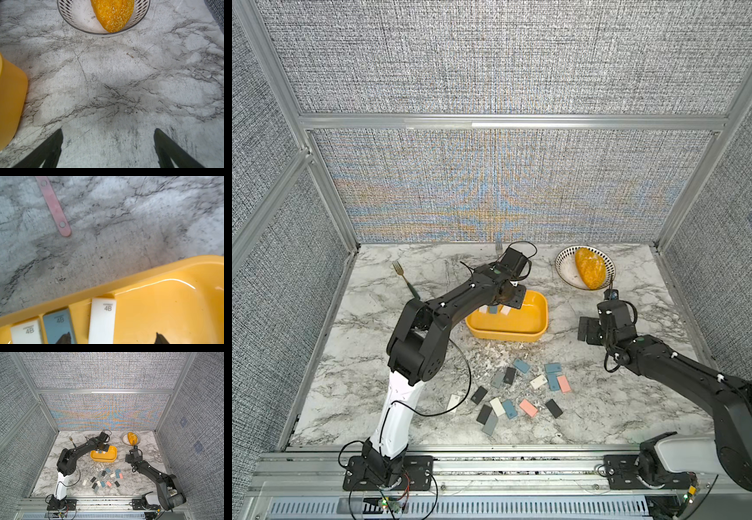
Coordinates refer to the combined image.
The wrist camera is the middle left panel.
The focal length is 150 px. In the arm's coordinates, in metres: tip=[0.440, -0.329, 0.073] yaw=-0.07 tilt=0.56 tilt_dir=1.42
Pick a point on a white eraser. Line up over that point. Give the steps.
White eraser: pixel (102, 323)
Where the gripper would land: (107, 317)
Offset right in the image ≈ -0.004 m
Offset up in the image ≈ -0.005 m
Image right, in the arm's axes = (cos(yaw), sin(yaw)) = (cos(-0.07), sin(-0.07)) = (0.998, -0.070)
Image up, in the arm's axes = (-sin(yaw), cos(yaw)) = (0.070, 0.998)
Move = offset right · image right + offset up · image up = -0.004 · (0.998, -0.070) + (-0.005) · (0.070, 0.998) = (-0.004, -0.005) m
Target = tip + move = (0.440, -0.329) + (-0.004, -0.005) = (0.436, -0.334) m
Distance to move = √((-0.004)² + (-0.005)²) = 0.006 m
Lined up before the move (within 0.02 m)? 0.006 < 0.02, so yes
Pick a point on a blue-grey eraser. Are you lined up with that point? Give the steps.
Blue-grey eraser: pixel (58, 326)
Where the gripper would land: (107, 317)
Offset right in the image ≈ -0.046 m
Offset up in the image ≈ -0.007 m
Image right, in the arm's axes = (cos(yaw), sin(yaw)) = (cos(-0.07), sin(-0.07)) = (0.998, -0.070)
Image up, in the arm's axes = (-sin(yaw), cos(yaw)) = (0.070, 0.998)
Move = offset right · image right + offset up · image up = -0.046 · (0.998, -0.070) + (-0.007) · (0.070, 0.998) = (-0.046, -0.004) m
Target = tip + move = (0.440, -0.329) + (-0.046, -0.004) = (0.394, -0.333) m
Distance to move = √((-0.046)² + (-0.004)²) = 0.046 m
Lined up (within 0.02 m)? 0.046 ≥ 0.02, so no
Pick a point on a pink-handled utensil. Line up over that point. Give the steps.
Pink-handled utensil: pixel (42, 180)
Where the gripper would land: (107, 317)
Offset right in the image ≈ -0.066 m
Offset up in the image ≈ 0.129 m
Image right, in the arm's axes = (cos(yaw), sin(yaw)) = (cos(-0.07), sin(-0.07)) = (0.998, -0.070)
Image up, in the arm's axes = (-sin(yaw), cos(yaw)) = (0.070, 0.998)
Move = offset right · image right + offset up · image up = -0.066 · (0.998, -0.070) + 0.129 · (0.070, 0.998) = (-0.057, 0.133) m
Target = tip + move = (0.440, -0.329) + (-0.057, 0.133) = (0.383, -0.196) m
Distance to move = √((-0.057)² + 0.133²) = 0.145 m
Lined up before the move (within 0.02 m)? 0.145 ≥ 0.02, so no
